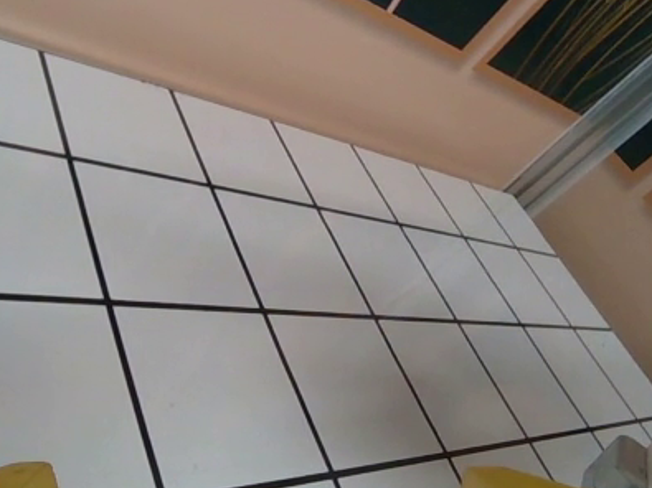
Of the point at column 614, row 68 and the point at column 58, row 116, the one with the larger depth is the point at column 614, row 68.
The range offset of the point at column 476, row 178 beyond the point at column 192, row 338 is 0.480 meters.
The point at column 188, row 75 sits 0.512 meters from the camera.
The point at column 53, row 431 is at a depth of 0.245 meters.
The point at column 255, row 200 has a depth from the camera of 0.449 meters.
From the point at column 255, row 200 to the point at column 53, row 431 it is 0.236 meters.
